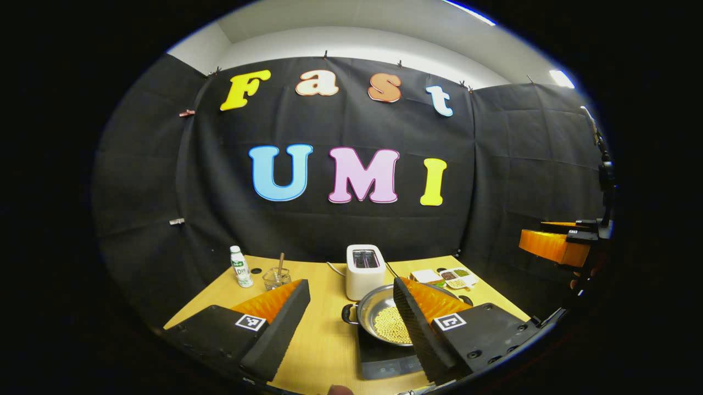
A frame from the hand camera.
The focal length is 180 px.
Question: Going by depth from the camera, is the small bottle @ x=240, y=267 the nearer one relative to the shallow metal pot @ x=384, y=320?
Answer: no

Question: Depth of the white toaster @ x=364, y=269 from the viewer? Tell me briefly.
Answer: The white toaster @ x=364, y=269 is at a depth of 49.8 centimetres.

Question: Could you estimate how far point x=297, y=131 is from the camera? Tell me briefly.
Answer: Point x=297, y=131 appears at a camera distance of 82.3 centimetres.

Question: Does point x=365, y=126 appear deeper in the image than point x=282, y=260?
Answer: yes

